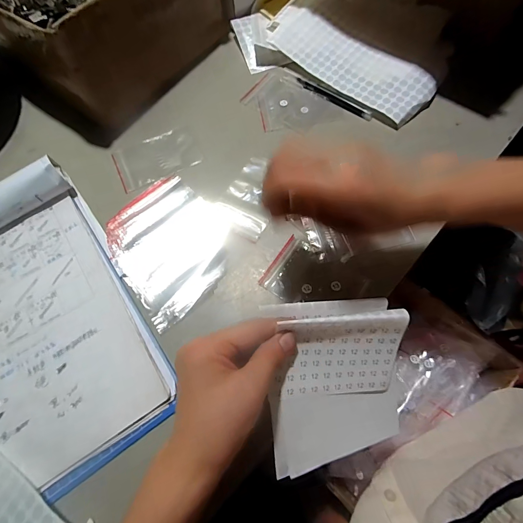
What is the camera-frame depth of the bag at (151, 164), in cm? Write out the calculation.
Edge pixels: (117, 174), (197, 145)
True size across the view ≈ 10.9 cm
Size in the image = √((197 − 117)² + (174 − 145)²) = 85 px
Focal length ≈ 320 px
Distance = focal length × true size / size in the image = 320 × 10.9 / 85 = 41.0 cm
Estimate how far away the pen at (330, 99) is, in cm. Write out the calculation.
Edge pixels: (296, 78), (371, 118)
True size across the view ≈ 11.4 cm
Size in the image = √((371 − 296)² + (118 − 78)²) = 85 px
Distance = focal length × true size / size in the image = 320 × 11.4 / 85 = 42.9 cm
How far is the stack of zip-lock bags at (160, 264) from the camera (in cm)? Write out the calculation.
Edge pixels: (136, 197), (203, 298)
True size across the view ≈ 13.4 cm
Size in the image = √((203 − 136)² + (298 − 197)²) = 121 px
Distance = focal length × true size / size in the image = 320 × 13.4 / 121 = 35.4 cm
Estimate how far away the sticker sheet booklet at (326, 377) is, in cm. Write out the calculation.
Edge pixels: (302, 302), (302, 475)
True size across the view ≈ 15.6 cm
Size in the image = 475 − 302 = 173 px
Distance = focal length × true size / size in the image = 320 × 15.6 / 173 = 28.9 cm
